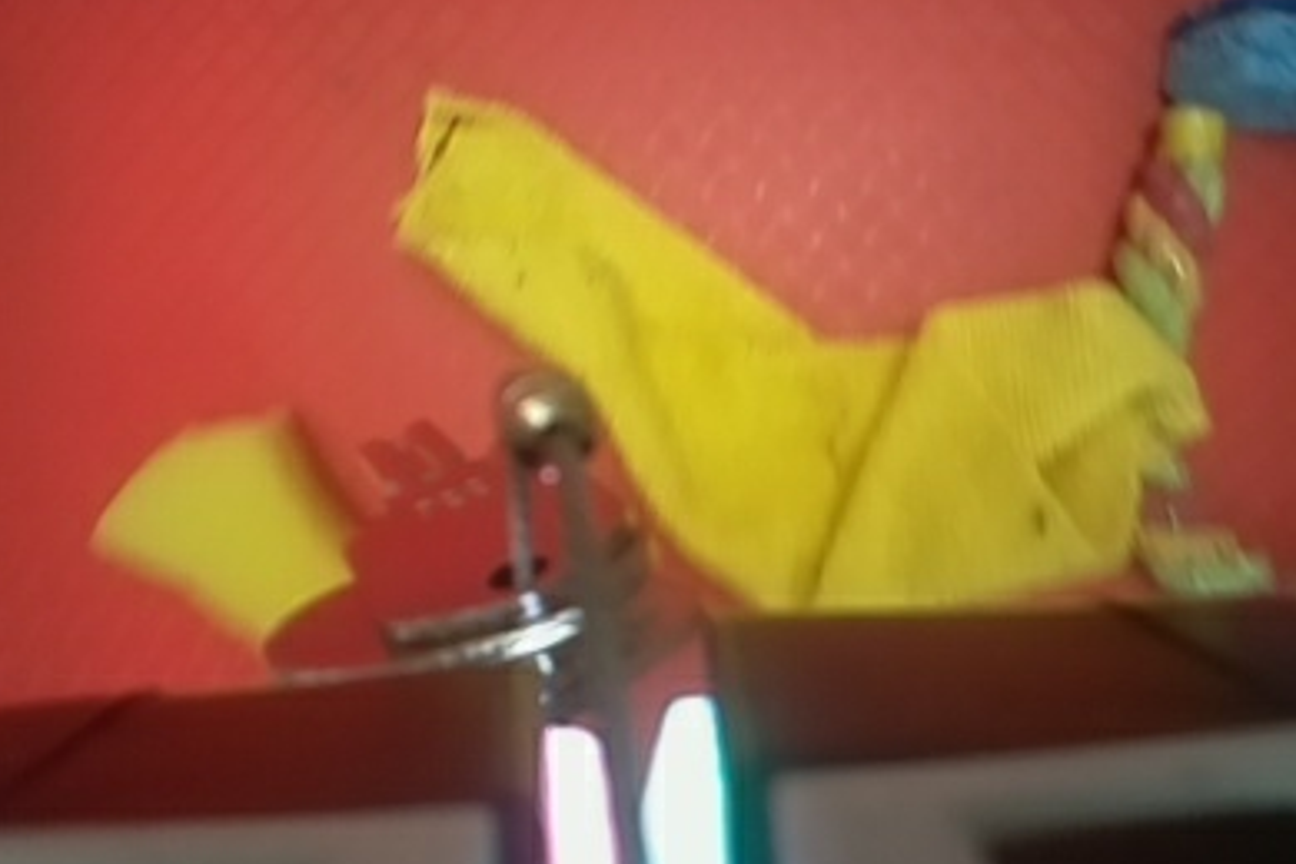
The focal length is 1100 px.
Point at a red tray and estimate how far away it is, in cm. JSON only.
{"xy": [64, 54], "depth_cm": 25.4}
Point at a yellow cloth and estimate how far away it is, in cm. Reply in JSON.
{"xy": [759, 407], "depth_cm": 22.3}
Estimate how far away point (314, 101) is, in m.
0.249
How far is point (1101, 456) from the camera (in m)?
0.200
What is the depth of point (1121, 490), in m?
0.197
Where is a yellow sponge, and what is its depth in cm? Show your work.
Position in the image: (224, 520)
Opposite edges: (166, 443), (289, 621)
Size in the image = sqrt((289 - 166)^2 + (621 - 443)^2) = 216 px
True size: about 4.3 cm
Depth = focal length * true size / size in the image = 1100 * 4.3 / 216 = 21.9 cm
